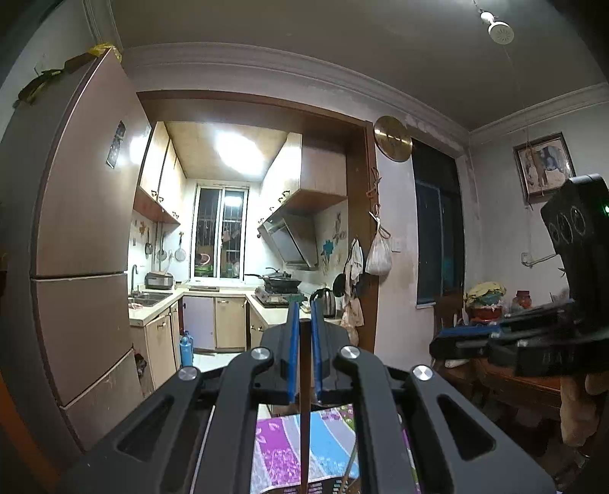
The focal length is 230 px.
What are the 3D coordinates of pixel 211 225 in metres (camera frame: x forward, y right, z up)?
(3.154, -1.341, 0.383)

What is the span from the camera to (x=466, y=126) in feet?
5.496

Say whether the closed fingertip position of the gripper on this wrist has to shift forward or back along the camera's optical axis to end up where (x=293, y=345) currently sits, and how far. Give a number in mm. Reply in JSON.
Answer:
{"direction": "back", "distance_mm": 49}

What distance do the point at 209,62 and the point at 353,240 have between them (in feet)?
4.984

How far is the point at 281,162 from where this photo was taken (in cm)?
205.1

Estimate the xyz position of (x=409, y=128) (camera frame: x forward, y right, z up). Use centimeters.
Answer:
(157.4, 84.6, 100.2)

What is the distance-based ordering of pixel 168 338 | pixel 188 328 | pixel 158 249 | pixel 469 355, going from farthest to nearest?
1. pixel 158 249
2. pixel 188 328
3. pixel 168 338
4. pixel 469 355

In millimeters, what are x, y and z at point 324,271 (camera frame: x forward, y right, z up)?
(1971, 163, -169)

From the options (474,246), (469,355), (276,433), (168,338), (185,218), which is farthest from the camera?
(185,218)

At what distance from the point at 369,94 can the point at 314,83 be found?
0.430 meters

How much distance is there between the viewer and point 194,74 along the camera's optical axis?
990 mm

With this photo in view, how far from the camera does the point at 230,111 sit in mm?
1185

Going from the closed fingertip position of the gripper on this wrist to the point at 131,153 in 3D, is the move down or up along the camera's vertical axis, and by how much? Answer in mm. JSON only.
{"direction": "up", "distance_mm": 436}

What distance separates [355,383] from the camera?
0.064 meters

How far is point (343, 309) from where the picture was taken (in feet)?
5.392

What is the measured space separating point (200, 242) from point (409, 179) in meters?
2.767

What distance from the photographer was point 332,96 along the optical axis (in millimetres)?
1296

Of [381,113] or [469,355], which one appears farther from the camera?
[381,113]

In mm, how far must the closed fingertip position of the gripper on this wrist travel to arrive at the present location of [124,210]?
959

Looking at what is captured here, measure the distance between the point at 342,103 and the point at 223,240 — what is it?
2.521 metres

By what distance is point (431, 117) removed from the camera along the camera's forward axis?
1589 millimetres

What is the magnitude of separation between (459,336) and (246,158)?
8.832 feet

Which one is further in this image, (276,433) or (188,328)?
(188,328)

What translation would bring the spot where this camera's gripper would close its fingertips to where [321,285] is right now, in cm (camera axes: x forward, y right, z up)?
(187.3, 14.1, -25.9)

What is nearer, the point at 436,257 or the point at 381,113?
the point at 381,113

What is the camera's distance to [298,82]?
1.219 m

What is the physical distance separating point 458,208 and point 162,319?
2699 millimetres
